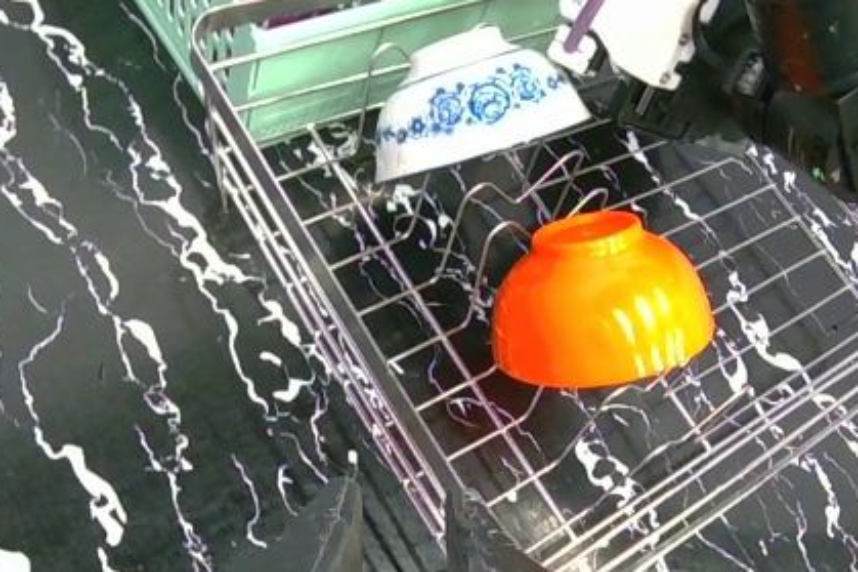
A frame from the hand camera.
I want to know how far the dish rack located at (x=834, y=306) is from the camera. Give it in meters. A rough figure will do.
0.57 meters.

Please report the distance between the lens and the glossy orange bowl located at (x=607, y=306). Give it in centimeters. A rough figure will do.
36 centimeters.

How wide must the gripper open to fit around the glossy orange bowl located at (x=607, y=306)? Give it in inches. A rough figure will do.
4 inches.

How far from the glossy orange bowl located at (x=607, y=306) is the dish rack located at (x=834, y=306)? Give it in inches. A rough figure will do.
12 inches.

